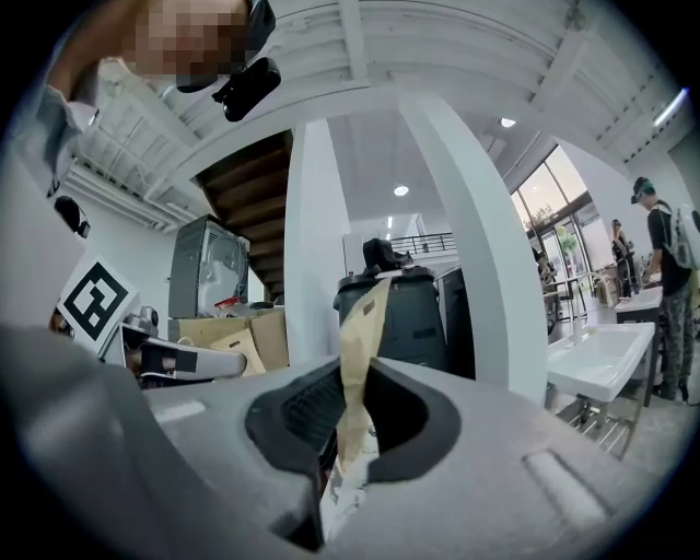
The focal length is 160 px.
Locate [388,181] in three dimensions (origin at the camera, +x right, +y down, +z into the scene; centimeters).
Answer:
(121.7, -340.7, 547.3)

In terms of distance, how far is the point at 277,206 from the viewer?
5.733 ft

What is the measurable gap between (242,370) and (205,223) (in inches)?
59.19

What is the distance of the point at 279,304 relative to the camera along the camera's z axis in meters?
1.506

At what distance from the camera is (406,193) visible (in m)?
5.943

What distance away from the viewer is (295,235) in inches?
32.65

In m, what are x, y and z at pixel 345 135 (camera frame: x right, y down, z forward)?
(-0.290, -3.979, 3.877)

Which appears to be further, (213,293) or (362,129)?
(362,129)

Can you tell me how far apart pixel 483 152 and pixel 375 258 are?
0.774m

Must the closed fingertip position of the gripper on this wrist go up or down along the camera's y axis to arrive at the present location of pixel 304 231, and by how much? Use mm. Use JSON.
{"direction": "up", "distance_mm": 299}

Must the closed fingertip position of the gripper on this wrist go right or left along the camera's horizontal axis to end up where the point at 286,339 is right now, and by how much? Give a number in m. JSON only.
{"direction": "left", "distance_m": 0.329}

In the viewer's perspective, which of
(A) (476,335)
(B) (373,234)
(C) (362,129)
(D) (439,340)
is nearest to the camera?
(A) (476,335)

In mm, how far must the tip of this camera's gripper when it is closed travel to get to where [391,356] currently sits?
723

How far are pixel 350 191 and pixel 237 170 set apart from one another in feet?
16.260

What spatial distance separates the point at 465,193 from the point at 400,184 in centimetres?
609.2

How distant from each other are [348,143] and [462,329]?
538.7 centimetres

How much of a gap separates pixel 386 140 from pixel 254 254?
187.26 inches

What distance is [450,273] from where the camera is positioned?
1034mm

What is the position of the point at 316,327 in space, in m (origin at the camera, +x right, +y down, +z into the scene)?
(-0.214, 0.293, 0.880)

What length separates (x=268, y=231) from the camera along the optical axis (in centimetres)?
195.9

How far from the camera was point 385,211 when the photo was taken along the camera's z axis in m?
6.821

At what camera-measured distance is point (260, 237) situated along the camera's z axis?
2.069 meters

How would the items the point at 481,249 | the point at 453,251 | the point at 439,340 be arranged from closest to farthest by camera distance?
1. the point at 481,249
2. the point at 439,340
3. the point at 453,251

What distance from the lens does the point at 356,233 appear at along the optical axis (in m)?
2.226

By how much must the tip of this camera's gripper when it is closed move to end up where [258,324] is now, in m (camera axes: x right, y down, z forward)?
(-0.372, 0.142, 0.475)

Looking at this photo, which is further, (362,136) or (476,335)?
(362,136)

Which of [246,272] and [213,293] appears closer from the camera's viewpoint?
[213,293]
